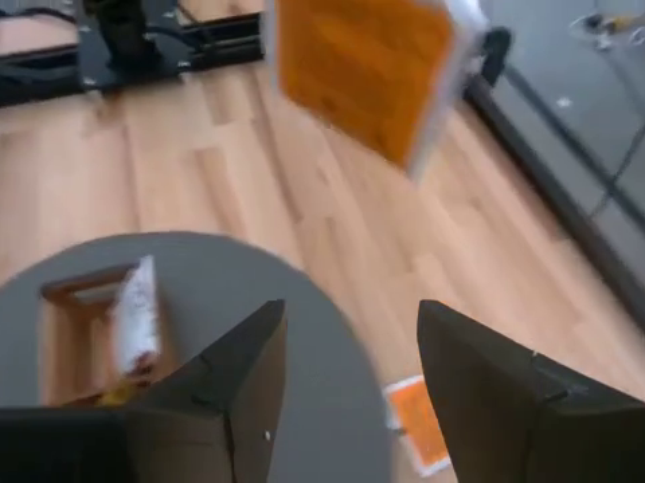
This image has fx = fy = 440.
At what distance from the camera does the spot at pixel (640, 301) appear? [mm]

372

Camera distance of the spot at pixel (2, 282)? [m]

0.373

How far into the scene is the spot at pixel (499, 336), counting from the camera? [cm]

8.4

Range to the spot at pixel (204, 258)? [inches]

15.4

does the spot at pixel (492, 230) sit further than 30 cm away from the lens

yes

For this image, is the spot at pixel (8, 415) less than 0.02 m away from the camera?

no

